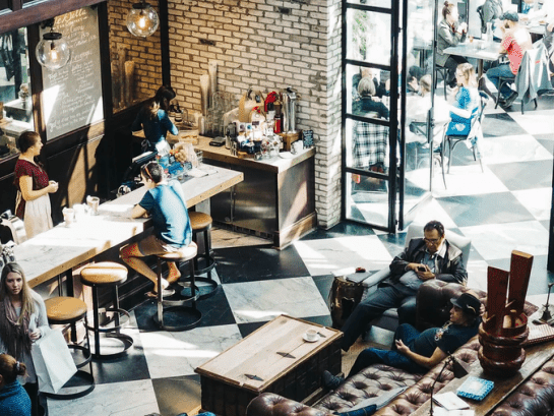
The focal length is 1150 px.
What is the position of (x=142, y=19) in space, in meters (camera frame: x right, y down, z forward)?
(-1.22, -1.71, 10.52)

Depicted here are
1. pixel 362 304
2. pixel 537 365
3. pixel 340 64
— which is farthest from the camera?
pixel 340 64

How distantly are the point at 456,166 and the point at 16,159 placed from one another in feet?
17.0

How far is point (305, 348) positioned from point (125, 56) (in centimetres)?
482

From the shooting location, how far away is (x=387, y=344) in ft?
31.2

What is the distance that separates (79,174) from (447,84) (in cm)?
507

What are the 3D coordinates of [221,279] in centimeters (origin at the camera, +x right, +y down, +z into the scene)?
(-54, 69, 1116)

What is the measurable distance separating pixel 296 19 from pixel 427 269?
10.9ft

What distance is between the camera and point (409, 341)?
8758 millimetres

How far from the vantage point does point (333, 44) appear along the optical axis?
1154cm

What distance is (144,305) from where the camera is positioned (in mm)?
10713

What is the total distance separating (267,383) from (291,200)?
3.81m

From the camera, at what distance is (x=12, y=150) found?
11.2 metres

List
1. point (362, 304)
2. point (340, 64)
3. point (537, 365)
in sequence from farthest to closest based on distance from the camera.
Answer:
1. point (340, 64)
2. point (362, 304)
3. point (537, 365)

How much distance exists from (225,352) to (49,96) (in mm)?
3863

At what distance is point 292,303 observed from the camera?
34.9 feet

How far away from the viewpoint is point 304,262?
1150 cm

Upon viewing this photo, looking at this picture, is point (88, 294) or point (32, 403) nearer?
point (32, 403)

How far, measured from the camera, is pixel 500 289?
25.1 ft

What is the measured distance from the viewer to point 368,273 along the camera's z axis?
421 inches

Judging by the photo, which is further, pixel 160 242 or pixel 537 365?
pixel 160 242

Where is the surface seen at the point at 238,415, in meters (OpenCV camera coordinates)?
(-0.29, 1.53, 8.51)

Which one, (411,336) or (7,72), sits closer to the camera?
(411,336)
